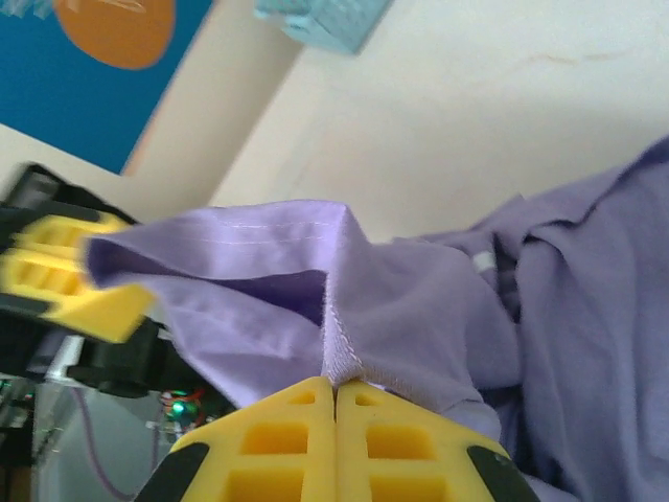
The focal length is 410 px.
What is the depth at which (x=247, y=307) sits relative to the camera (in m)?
0.142

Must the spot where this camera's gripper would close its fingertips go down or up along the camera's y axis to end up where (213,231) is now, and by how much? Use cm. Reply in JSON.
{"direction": "up", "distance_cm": 4.1}

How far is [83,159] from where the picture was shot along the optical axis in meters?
0.631

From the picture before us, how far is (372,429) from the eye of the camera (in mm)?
70

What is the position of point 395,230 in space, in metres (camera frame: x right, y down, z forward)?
(0.060, -0.019, 0.389)

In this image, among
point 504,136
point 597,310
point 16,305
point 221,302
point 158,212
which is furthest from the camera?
point 158,212

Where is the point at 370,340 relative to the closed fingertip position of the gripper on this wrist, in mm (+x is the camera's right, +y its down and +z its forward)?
(8, -11, 9)

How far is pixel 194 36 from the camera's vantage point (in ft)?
2.086

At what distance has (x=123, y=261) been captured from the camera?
156mm

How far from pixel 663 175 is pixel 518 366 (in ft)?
0.420

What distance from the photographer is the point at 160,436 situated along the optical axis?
0.553 m

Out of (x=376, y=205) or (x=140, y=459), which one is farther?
(x=140, y=459)

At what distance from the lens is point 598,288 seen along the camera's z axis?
19.2 centimetres

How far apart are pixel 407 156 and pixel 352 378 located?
354mm

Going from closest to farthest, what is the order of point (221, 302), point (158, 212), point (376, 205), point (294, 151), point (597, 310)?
point (221, 302) < point (597, 310) < point (376, 205) < point (294, 151) < point (158, 212)

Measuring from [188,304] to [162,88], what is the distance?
2.006 feet

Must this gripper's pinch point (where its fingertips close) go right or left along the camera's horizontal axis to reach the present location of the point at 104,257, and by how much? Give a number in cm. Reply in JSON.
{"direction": "left", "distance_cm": 8.5}

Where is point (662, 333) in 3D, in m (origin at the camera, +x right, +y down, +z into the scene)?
(0.145, 0.036, 0.179)

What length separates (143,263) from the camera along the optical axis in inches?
6.23

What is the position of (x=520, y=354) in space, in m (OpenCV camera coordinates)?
(0.089, 0.049, 0.193)

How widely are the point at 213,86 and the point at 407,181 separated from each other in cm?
44.1

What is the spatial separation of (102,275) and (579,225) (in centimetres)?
23.5

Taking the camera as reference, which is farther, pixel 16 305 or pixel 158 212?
pixel 158 212

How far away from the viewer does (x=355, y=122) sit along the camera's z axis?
490 mm

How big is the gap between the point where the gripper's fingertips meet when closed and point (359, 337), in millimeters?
15

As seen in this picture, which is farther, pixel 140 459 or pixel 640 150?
pixel 140 459

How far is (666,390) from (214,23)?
0.708 metres
